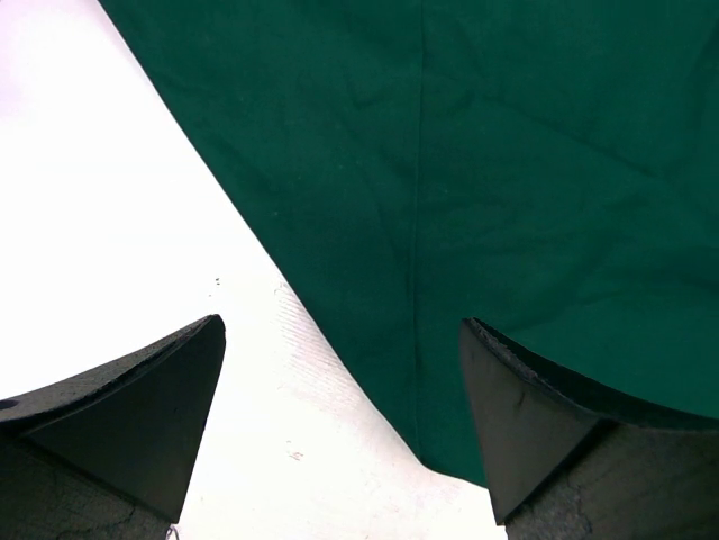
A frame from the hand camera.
I'd like the distance from the camera to the drape at <506, 169>. Give it in inches. If something is missing from the image, reply "can't see it". Answer: 11.1
What's the distance from my viewpoint to point <251, 318>, in inches? Answer: 11.6
What's the z-distance of point <412, 102> from the camera, in inches? Answer: 10.8
